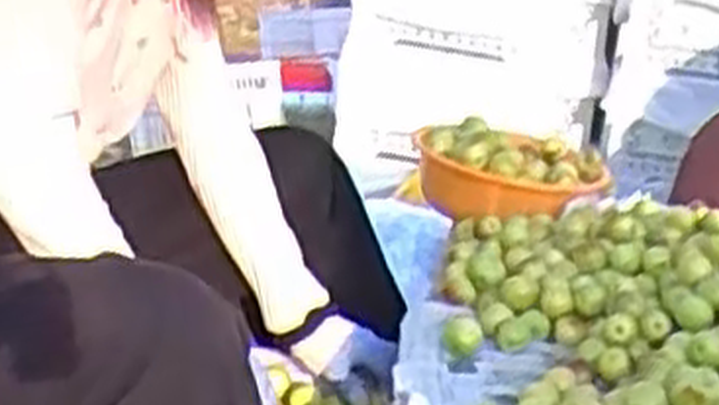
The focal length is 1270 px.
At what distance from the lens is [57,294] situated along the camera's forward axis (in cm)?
94.6

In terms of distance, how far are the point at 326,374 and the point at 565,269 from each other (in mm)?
280

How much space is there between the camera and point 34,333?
3.072 feet

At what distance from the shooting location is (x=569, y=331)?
4.217 ft

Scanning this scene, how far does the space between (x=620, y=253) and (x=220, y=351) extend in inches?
23.47

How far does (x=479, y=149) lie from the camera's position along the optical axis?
1.576m

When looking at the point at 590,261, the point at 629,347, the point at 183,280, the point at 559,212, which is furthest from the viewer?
the point at 559,212

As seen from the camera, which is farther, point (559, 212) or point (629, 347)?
point (559, 212)

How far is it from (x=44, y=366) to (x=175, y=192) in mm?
539

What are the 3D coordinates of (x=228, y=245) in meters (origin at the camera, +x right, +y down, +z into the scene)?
(-0.146, 0.048, 1.429)

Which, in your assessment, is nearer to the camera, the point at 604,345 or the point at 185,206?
the point at 604,345

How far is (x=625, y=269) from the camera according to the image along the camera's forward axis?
4.445 ft

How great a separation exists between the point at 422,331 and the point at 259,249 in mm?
245

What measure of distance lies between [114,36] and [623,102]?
164.4cm

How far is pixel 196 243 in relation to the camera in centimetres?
146.4

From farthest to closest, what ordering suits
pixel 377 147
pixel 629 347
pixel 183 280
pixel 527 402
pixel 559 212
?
pixel 377 147
pixel 559 212
pixel 629 347
pixel 527 402
pixel 183 280

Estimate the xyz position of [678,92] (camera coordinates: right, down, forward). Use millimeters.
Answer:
(621, -213, 2453)

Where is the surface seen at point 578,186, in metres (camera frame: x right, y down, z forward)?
(0.276, -0.020, 1.592)

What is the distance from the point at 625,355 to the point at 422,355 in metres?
0.196

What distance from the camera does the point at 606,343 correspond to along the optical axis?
123.5 cm

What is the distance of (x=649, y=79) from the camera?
8.374 feet

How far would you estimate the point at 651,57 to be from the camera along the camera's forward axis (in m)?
2.511

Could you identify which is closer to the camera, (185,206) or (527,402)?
(527,402)
